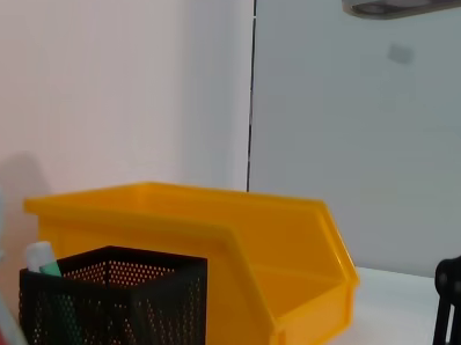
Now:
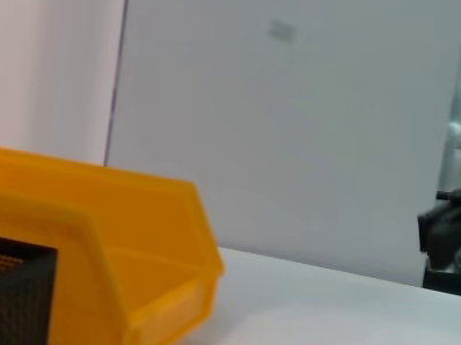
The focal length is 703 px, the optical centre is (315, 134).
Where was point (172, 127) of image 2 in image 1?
[305, 156]
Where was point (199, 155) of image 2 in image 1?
[332, 180]
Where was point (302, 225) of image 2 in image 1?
[438, 241]
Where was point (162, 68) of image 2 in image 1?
[292, 101]
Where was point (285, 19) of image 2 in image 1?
[403, 42]
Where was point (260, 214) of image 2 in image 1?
[394, 233]
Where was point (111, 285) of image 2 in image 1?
[256, 292]
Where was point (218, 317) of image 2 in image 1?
[360, 329]
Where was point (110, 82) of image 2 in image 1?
[247, 119]
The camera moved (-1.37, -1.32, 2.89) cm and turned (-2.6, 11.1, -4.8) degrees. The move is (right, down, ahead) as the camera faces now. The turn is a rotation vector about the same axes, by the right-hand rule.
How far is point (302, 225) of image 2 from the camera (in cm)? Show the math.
Match in image 1: (438, 241)
Lens distortion: small
Without the rotation = (438, 241) rotated by (2.6, -11.1, 4.8) degrees = (293, 211)
Parallax in y = 211 − 225 = -14 px
Pixels from centre = 211 − 134 = 77 px
Depth = (focal length × move down − pixels from centre × move ahead) / parallax = (703 × (-1.32) − 77 × 2.89) / (-14) = (-927.96 − 222.53) / (-14) = -1150.49 / (-14) = 82.2 cm
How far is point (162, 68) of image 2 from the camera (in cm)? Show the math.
Match in image 1: (292, 101)
Lens distortion: small
Without the rotation = (292, 101) rotated by (2.6, -11.1, 4.8) degrees = (157, 60)
Parallax in y = 60 − 68 = -8 px, too small to triangulate
Estimated depth ≈ 82.8 cm
